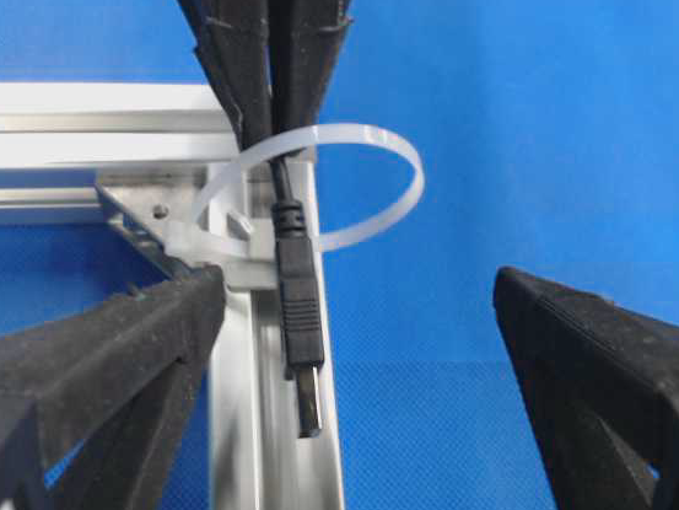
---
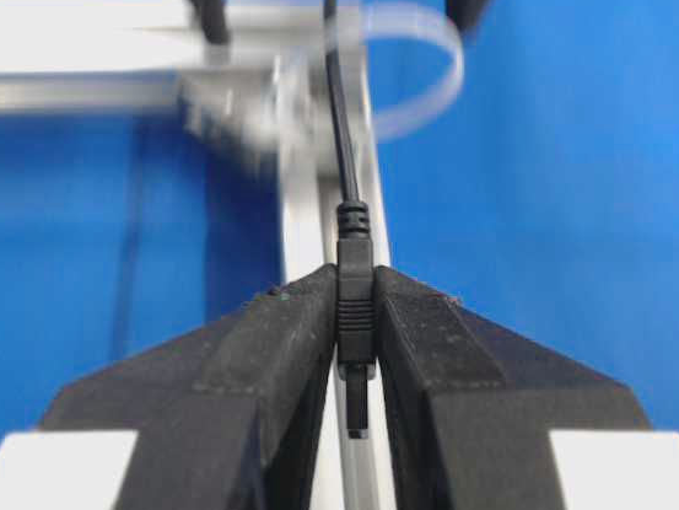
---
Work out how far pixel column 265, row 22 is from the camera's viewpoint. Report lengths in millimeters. 256 millimeters
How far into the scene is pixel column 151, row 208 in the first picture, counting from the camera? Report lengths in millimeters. 212 millimeters
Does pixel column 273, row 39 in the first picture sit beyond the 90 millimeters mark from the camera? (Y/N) Y
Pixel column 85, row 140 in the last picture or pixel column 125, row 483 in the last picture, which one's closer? pixel column 125, row 483 in the last picture
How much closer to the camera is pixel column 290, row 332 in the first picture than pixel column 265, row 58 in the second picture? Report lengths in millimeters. 96 millimeters
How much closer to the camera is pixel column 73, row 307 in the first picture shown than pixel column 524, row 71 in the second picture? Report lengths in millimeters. 78 millimeters
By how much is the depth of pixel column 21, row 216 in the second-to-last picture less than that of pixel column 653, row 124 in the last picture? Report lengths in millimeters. 65 millimeters
